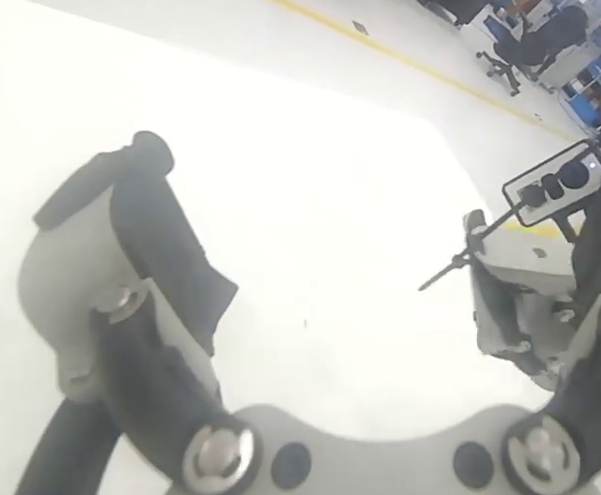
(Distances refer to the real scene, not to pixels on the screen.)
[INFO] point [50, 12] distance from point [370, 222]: 0.432 m
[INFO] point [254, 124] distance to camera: 0.559 m
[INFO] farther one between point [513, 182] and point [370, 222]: point [370, 222]
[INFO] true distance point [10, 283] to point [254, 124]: 0.311 m
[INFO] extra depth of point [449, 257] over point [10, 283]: 0.294 m
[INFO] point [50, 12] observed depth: 0.478 m
